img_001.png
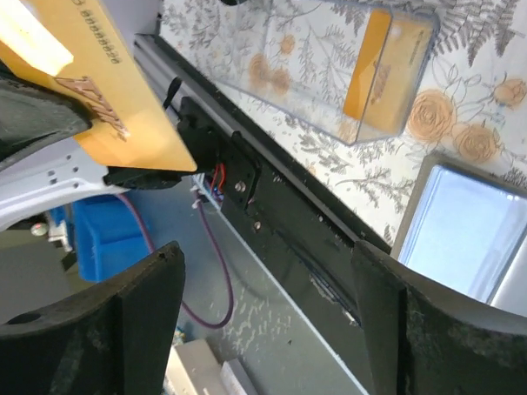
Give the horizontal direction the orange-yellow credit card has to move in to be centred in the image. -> Left.
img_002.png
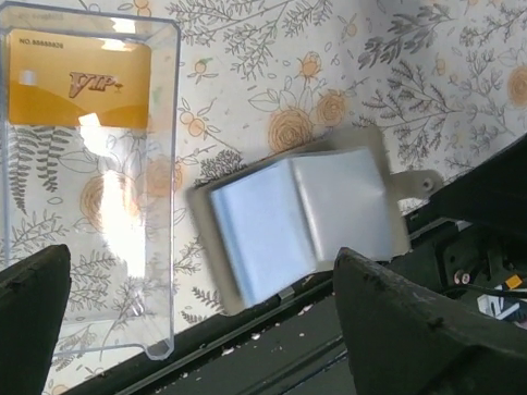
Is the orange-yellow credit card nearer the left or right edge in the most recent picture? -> Left.
